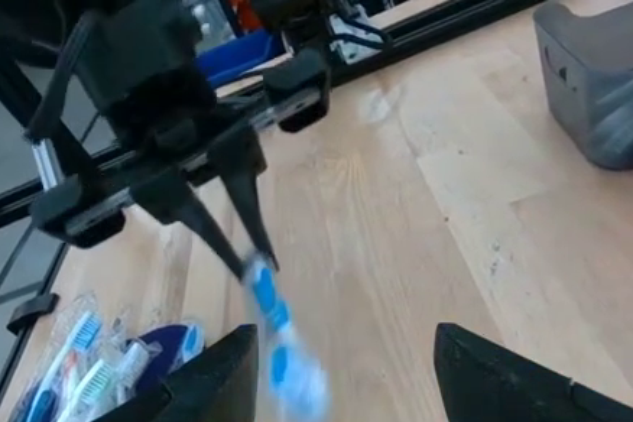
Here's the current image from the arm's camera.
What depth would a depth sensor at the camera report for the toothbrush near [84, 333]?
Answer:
13.8 inches
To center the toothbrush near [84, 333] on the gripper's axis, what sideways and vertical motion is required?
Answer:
Left by 6.8 inches, then down by 4.6 inches
